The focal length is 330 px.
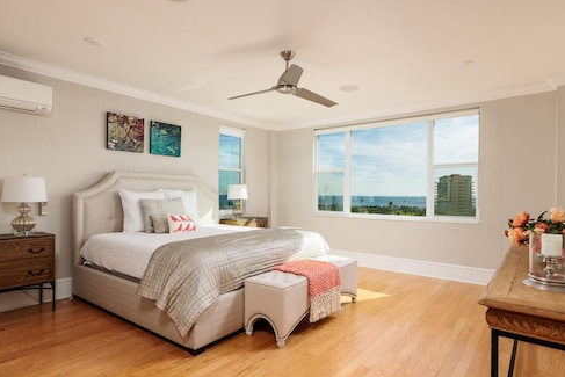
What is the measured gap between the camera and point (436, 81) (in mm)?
3931

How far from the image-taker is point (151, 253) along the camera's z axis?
290 cm

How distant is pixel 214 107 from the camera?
207 inches

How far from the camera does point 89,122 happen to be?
13.4 ft

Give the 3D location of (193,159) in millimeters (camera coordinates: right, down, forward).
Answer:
(-1356, -435, 5154)

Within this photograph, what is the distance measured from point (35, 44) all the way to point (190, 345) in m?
3.03

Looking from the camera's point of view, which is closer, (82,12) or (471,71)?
(82,12)

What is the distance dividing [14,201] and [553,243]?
4094mm

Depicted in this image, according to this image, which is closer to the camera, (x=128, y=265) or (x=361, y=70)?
(x=128, y=265)

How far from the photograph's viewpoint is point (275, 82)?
405 centimetres

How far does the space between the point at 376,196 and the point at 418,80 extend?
6.80ft

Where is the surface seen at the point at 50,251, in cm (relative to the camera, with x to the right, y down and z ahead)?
(-228, 62, 334)

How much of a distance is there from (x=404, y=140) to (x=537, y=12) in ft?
9.02

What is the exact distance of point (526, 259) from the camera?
2141 millimetres

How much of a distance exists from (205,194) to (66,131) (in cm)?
195

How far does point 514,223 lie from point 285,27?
2.16 metres

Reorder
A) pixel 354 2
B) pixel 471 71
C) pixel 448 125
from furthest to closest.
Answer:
1. pixel 448 125
2. pixel 471 71
3. pixel 354 2

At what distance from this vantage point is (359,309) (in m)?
3.41

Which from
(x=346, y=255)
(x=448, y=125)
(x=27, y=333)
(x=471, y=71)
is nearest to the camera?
(x=27, y=333)

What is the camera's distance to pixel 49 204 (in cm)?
375

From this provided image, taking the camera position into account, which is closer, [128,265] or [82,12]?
[82,12]

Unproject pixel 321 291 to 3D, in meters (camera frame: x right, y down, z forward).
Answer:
(0.35, 0.92, 2.91)

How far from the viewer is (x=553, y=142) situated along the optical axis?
3881mm
